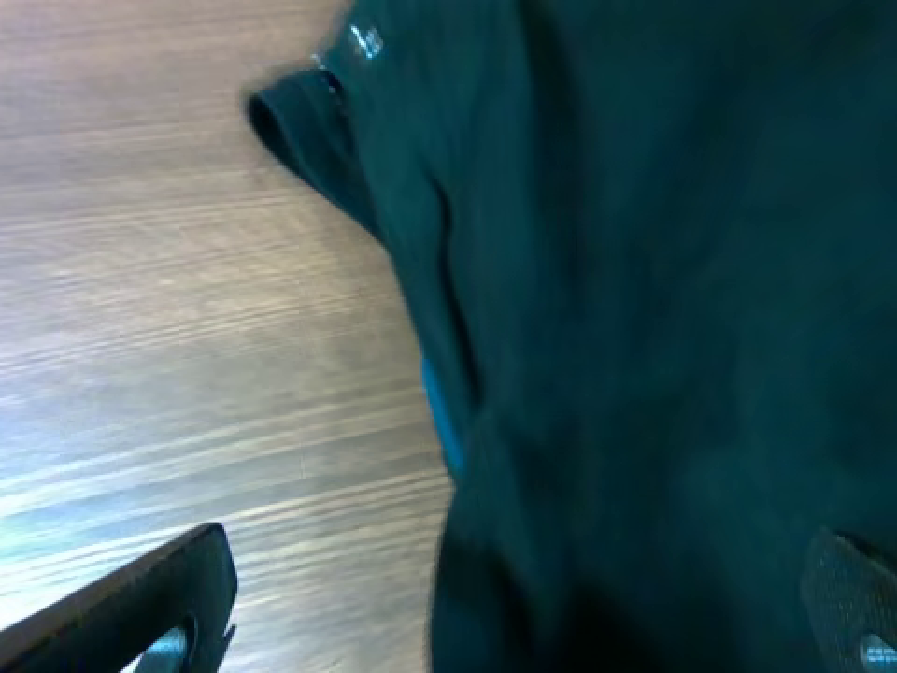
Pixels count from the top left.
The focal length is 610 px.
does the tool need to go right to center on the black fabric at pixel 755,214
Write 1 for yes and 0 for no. 1
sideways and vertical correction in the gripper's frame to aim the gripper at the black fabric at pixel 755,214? 7.0 centimetres right, then 2.6 centimetres up
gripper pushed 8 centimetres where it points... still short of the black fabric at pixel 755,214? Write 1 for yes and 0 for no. 1
